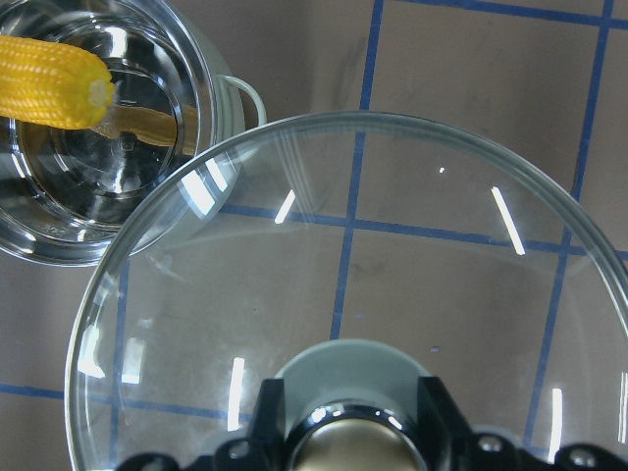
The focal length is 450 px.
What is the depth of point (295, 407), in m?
0.146
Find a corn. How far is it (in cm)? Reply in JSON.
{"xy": [57, 85], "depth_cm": 30.4}
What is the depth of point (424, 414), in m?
0.143
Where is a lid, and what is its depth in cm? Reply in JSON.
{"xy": [402, 233], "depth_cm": 49.2}
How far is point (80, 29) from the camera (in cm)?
41.0
